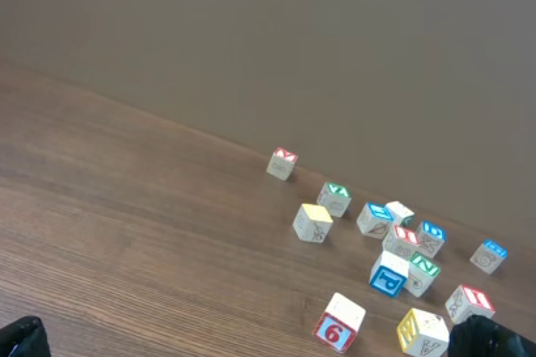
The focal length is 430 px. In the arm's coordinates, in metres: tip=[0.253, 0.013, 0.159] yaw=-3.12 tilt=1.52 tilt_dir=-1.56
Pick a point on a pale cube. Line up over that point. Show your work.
Pale cube: pixel (422, 334)
Spot straight below the gripper: below the picture
Error right in the picture ≈ 0.199 m
Error up in the picture ≈ 0.186 m
Picture right, in the arm's axes = (cos(yaw), sin(yaw)) = (cos(-3.12), sin(-3.12)) = (-1.000, -0.022)
Picture up, in the arm's axes = (-sin(yaw), cos(yaw)) = (0.022, -1.000)
Move = error right × picture right + error up × picture up = 0.199 × (-1.000, -0.022) + 0.186 × (0.022, -1.000) = (-0.195, -0.190) m
Target = tip + move = (0.253, 0.013) + (-0.195, -0.190) = (0.058, -0.177) m
Length of the move = √((-0.195)² + (-0.190)²) = 0.272 m
Lined up before the move (within 0.02 m)? 0.272 ≥ 0.02, so no
